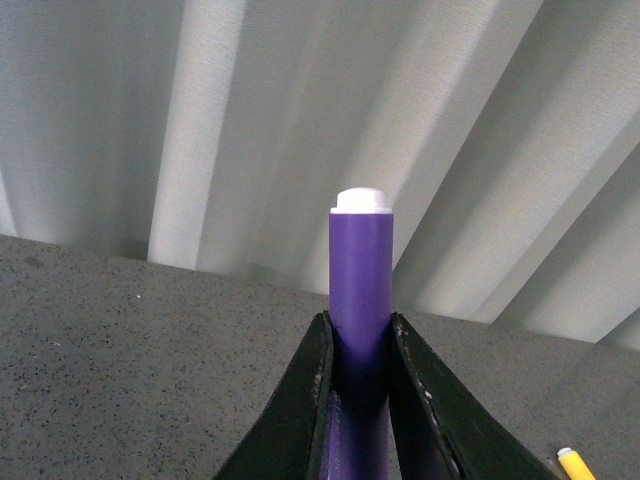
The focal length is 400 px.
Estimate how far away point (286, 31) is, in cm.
27.4
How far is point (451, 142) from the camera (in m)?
0.338
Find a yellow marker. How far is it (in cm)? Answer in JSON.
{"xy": [572, 462], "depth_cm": 33.1}
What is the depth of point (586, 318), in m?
0.500
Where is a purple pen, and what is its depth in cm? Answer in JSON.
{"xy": [361, 222], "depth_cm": 8.6}
